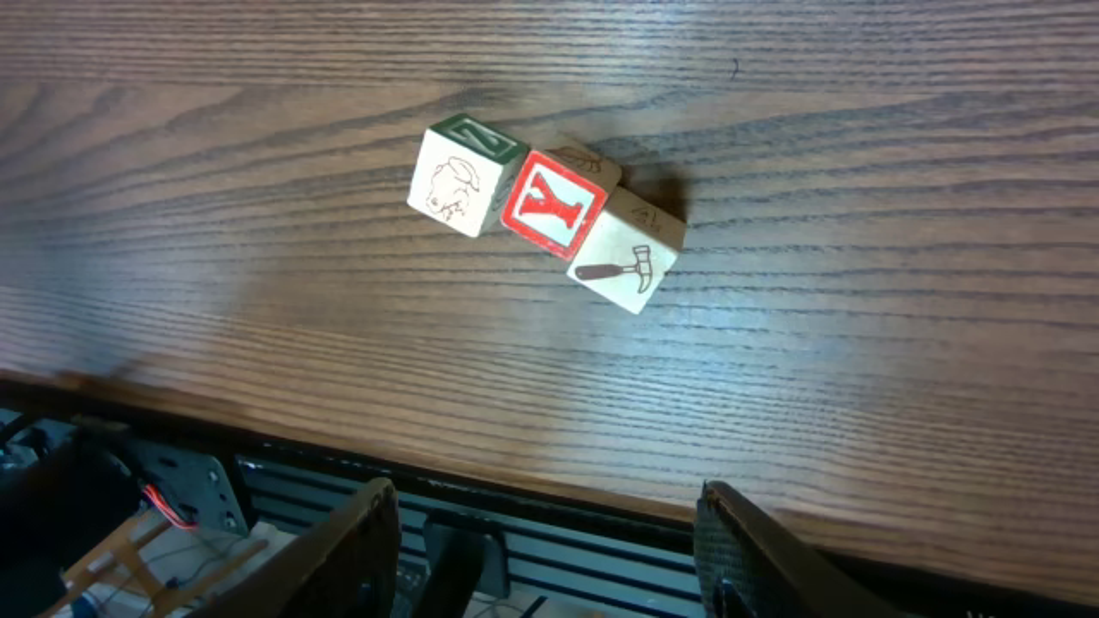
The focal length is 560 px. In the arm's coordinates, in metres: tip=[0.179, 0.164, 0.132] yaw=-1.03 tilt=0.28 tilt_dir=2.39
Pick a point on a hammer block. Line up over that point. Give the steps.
Hammer block: pixel (631, 248)
Where the gripper would land: (633, 255)
Offset right in the picture ≈ -0.001 m
Offset up in the picture ≈ 0.002 m
Picture right, in the arm's axes = (cos(yaw), sin(yaw)) = (cos(-1.03), sin(-1.03)) = (0.515, -0.857)
Picture up, in the arm's axes = (-sin(yaw), cos(yaw)) = (0.857, 0.515)
Move = offset right * picture right + offset up * picture up = -0.001 * (0.515, -0.857) + 0.002 * (0.857, 0.515) = (0.001, 0.002) m
Target = tip + move = (0.179, 0.164) + (0.001, 0.002) = (0.180, 0.166) m
Distance to move = sqrt(0.001^2 + 0.002^2) = 0.002 m
Already lined up (within 0.02 m)? 0.002 < 0.02, so yes
